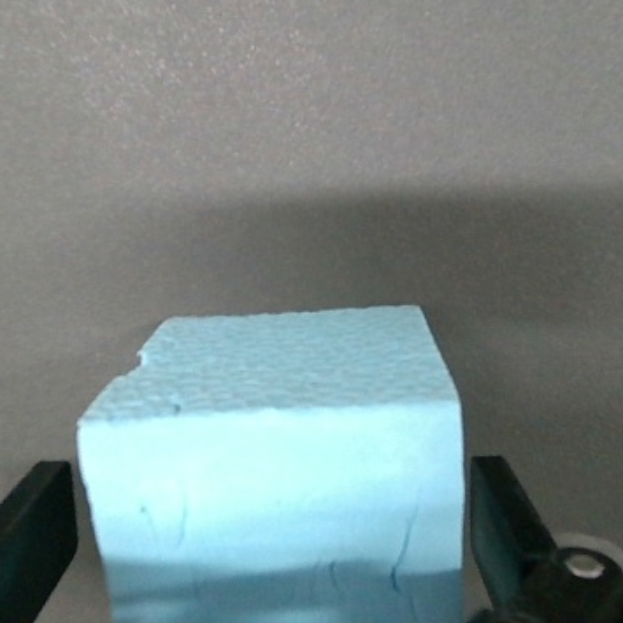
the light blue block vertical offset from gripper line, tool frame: Up by 34 millimeters.
